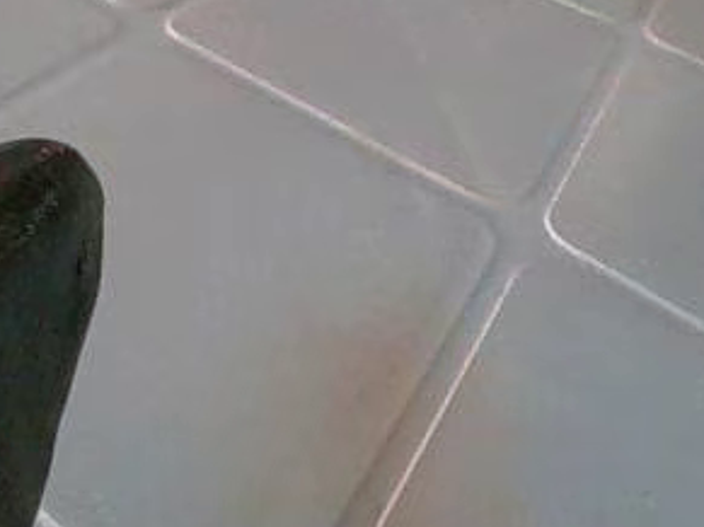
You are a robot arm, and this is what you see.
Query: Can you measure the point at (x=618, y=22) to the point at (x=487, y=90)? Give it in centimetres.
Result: Somewhere around 6.9 cm.
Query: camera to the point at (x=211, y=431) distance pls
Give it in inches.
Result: It's about 6.0 in away.
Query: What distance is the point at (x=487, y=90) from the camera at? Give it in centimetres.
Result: Somewhere near 24.3 cm.
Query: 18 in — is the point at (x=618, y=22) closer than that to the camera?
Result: Yes.
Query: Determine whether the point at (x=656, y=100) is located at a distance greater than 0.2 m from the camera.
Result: Yes.
